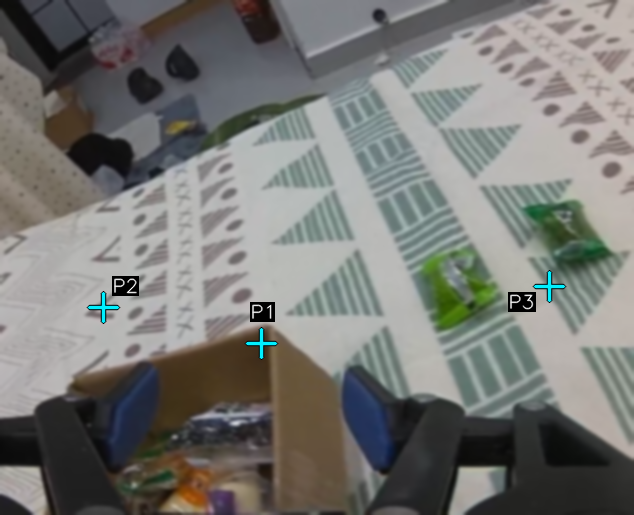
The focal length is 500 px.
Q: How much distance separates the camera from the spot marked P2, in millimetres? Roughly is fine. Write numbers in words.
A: four hundred eighty-seven millimetres
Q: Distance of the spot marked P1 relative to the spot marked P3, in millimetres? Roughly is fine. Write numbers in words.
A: one hundred ninety-six millimetres
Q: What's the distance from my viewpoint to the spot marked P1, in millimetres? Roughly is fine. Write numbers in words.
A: two hundred fifty-nine millimetres
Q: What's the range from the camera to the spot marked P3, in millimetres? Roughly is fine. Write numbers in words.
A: three hundred fifteen millimetres
